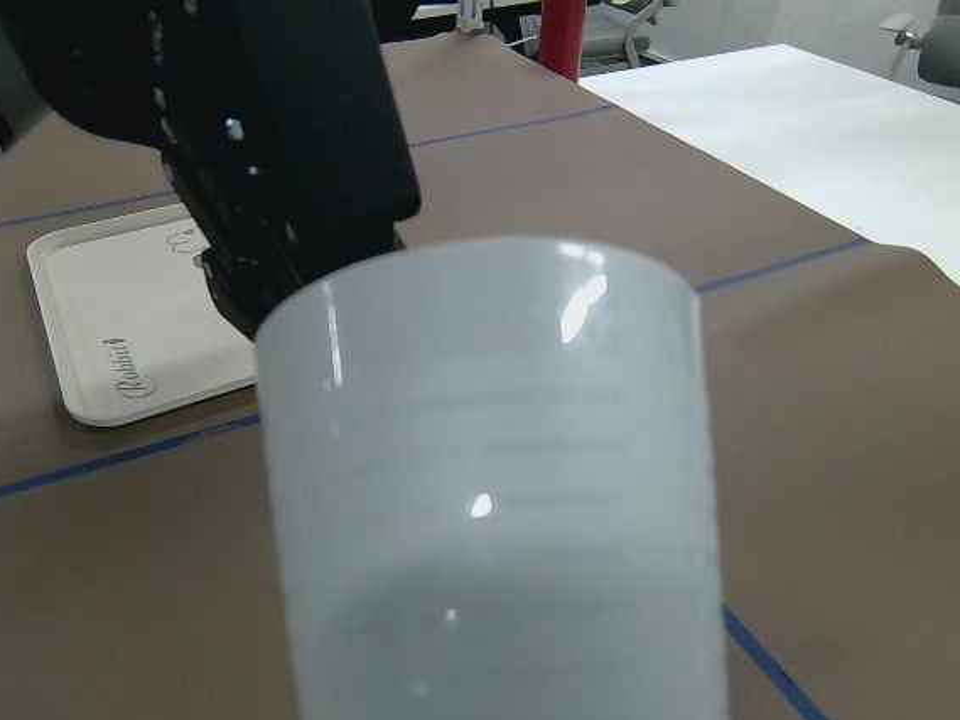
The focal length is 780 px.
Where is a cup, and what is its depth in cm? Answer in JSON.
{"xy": [485, 412], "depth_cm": 11.9}
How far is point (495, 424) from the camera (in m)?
0.118
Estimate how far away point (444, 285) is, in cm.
13.3
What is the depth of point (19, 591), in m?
0.437
